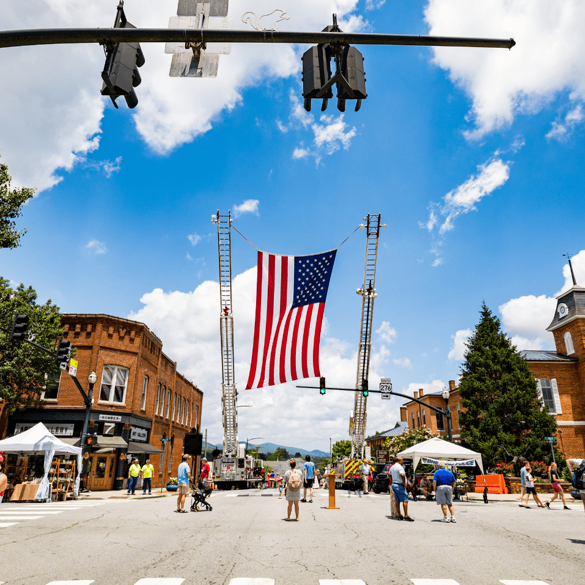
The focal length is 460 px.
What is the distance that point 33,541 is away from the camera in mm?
10093

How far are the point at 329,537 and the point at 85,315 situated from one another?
2485 centimetres

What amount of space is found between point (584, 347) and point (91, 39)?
1744 inches

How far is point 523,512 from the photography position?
17.1 metres

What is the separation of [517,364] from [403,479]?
26.0m

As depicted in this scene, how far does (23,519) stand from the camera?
14.0 m

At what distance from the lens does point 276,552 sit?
8485mm

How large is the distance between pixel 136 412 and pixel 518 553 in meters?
27.1

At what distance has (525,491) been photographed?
788 inches

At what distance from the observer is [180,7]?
6.25 m

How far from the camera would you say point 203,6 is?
6.22 metres

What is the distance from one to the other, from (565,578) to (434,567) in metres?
1.85

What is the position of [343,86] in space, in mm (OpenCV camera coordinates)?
(649, -2601, 5873)

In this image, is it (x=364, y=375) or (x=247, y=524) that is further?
(x=364, y=375)

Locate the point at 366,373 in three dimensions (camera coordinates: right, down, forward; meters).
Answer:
(5.98, 6.53, 37.47)

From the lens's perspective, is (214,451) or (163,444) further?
(163,444)

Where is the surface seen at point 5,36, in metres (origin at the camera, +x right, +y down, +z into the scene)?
(-3.71, -3.31, 6.05)

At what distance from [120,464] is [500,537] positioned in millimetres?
25602

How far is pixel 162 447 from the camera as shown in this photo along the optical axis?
3768 cm

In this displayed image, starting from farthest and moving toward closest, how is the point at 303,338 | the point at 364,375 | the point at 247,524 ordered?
the point at 364,375 → the point at 303,338 → the point at 247,524

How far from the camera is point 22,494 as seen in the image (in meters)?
20.4

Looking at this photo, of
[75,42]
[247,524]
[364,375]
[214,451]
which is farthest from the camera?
[364,375]
